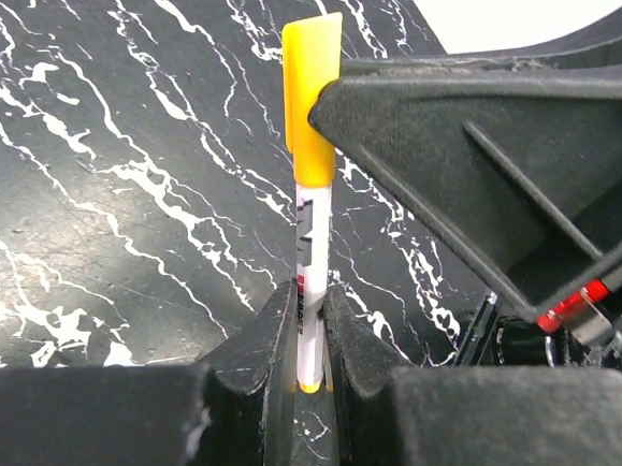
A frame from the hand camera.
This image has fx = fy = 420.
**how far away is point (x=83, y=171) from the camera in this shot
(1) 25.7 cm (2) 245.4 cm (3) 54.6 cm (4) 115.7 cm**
(1)

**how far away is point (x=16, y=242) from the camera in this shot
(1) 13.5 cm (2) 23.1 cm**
(2)

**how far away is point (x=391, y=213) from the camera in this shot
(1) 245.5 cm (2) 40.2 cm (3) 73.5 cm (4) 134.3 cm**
(2)

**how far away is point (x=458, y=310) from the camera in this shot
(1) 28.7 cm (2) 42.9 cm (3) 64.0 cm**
(2)

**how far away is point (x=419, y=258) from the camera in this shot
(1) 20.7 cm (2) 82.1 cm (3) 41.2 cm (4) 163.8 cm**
(3)

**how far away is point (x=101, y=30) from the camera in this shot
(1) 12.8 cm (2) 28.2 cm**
(2)

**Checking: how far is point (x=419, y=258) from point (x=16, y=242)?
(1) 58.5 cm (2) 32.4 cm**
(2)

